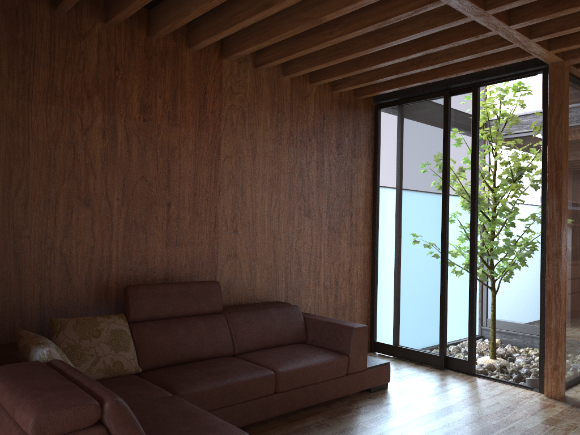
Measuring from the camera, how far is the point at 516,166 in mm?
4577

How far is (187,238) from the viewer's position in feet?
11.0

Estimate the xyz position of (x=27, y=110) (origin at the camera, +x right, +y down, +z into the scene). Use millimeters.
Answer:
(-1454, -589, 2696)

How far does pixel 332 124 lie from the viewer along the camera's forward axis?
4.28m

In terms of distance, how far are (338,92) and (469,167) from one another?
126 centimetres

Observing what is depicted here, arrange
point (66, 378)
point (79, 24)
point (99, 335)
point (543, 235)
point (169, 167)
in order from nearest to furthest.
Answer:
1. point (66, 378)
2. point (99, 335)
3. point (79, 24)
4. point (169, 167)
5. point (543, 235)

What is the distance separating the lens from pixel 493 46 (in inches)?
127

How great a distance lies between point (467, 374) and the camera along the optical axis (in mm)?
3936

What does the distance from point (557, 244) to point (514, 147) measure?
2.69 metres

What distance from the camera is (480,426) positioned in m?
2.88

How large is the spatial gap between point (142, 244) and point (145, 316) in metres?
0.48

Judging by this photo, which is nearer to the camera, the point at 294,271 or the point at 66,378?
the point at 66,378

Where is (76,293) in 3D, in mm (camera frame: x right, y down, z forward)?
(-1265, 415, 2868)

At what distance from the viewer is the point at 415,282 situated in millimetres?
4287

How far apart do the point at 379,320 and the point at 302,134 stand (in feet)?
5.97

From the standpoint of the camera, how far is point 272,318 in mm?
3425

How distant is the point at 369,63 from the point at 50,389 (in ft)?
9.65

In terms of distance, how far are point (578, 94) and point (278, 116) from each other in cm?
229

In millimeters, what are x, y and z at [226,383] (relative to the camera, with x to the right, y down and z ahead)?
(-375, 848, 2616)

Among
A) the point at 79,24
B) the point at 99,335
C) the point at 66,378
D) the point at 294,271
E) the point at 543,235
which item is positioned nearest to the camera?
the point at 66,378

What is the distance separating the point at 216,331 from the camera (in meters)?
3.10

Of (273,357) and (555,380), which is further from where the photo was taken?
(555,380)
